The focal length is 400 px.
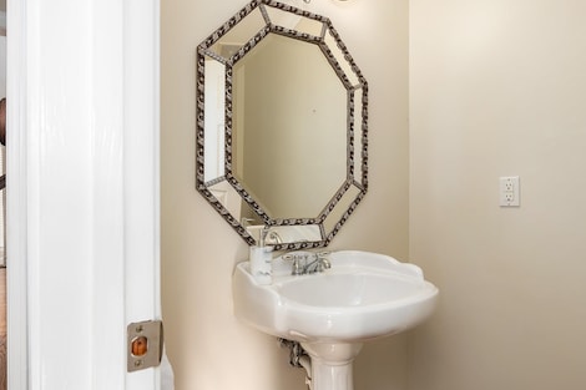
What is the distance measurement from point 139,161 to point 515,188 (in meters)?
1.50

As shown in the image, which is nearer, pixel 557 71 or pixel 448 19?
pixel 557 71

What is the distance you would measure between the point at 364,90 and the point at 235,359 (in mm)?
1232

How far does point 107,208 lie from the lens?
1.54 feet

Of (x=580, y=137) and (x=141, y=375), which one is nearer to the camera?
(x=141, y=375)

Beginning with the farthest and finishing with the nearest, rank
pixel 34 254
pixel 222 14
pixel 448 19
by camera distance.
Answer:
pixel 448 19, pixel 222 14, pixel 34 254

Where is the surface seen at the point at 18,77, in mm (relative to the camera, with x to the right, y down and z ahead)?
(-486, -207, 671)

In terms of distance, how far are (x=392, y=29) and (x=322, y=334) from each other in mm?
1460

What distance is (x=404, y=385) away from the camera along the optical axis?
6.38 feet

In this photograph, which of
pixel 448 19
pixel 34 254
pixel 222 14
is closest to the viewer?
pixel 34 254

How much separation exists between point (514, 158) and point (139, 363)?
1.54 m

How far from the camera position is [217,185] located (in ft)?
4.56

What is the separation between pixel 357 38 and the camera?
1.81 m

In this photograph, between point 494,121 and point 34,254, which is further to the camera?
point 494,121

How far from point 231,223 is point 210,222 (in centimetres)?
8

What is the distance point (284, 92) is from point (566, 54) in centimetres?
97

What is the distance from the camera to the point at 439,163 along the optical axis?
186 centimetres

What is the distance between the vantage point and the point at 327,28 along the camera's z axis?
5.56 feet

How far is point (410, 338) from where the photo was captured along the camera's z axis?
1945mm

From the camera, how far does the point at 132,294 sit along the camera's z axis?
490 mm

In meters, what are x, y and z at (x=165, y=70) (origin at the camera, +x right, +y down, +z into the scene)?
(-0.42, -0.41, 1.28)

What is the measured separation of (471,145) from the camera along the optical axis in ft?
5.68

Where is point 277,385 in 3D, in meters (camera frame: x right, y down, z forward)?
(-0.06, 0.73, 1.53)
